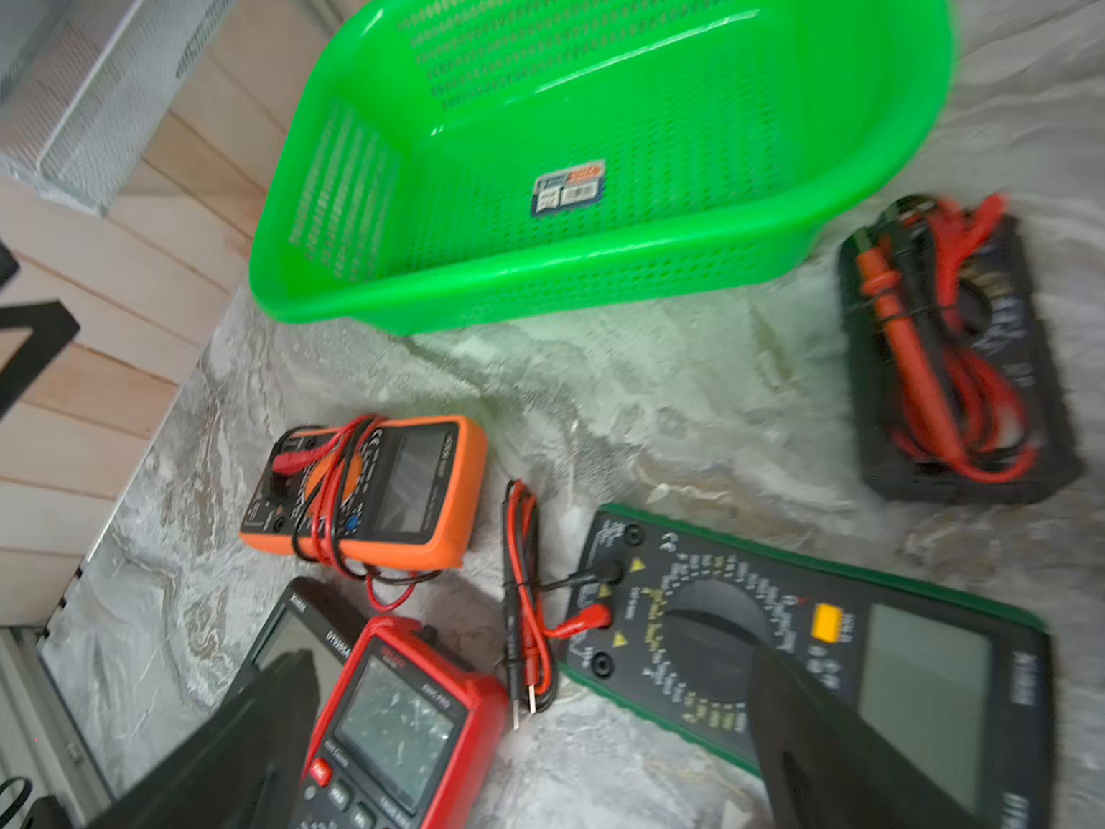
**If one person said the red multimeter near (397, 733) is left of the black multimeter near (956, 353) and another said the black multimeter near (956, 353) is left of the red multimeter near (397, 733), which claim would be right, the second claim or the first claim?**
The first claim.

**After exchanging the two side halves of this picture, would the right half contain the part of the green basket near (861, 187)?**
No.

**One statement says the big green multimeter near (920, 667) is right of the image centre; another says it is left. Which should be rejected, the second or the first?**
The second.

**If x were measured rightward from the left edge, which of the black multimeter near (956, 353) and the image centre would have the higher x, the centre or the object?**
The object.

